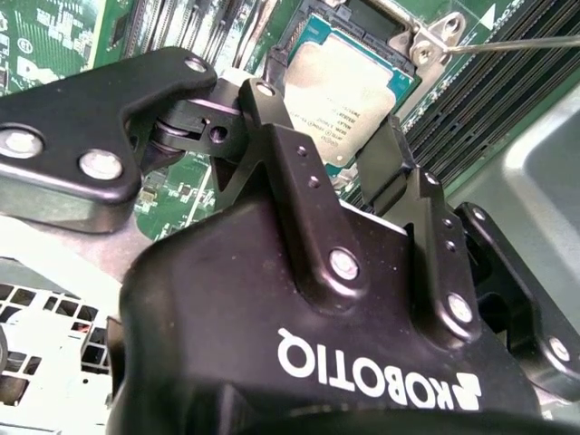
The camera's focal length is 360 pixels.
The thin locking lever at pixel (526,43) sits 10.7 centimeters from the camera.
The front-to-back separation from the spot at pixel (132,90) back to the cpu at pixel (349,85) is 6.0 centimeters.
Comparing the spot at pixel (445,251) with the spot at pixel (543,275), the nearer to the camera is the spot at pixel (445,251).
From the viewpoint of this photo, the spot at pixel (167,20) is 12.9 centimeters away.
Measured from the camera, the spot at pixel (24,308) is 22.7 centimeters away.
